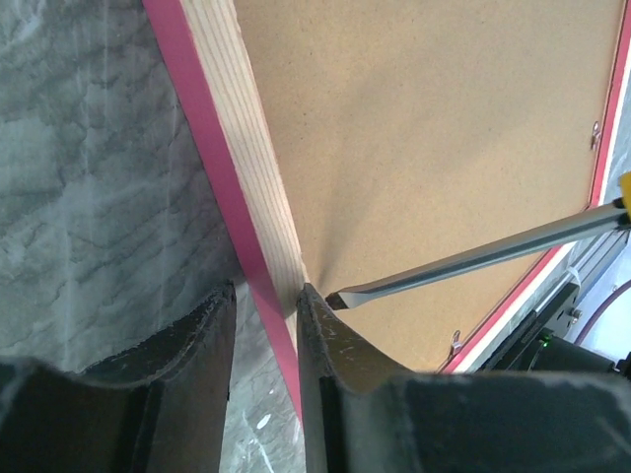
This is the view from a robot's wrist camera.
the shaft located at (477, 258) distance from viewpoint (inches): 4.9
the point at (488, 284) camera range (inches): 11.5
true distance the point at (434, 50) to the shaft located at (477, 258) (inches): 3.8
straight-line distance the point at (370, 209) to the point at (287, 365) (inches): 2.9
viewer distance to the point at (370, 209) (inches): 7.1
lens-to-point at (588, 198) distance (inches): 14.9
the point at (599, 118) depth (from camera) (inches): 13.3
straight-line distance the point at (599, 118) to the point at (588, 166) (inches): 1.4
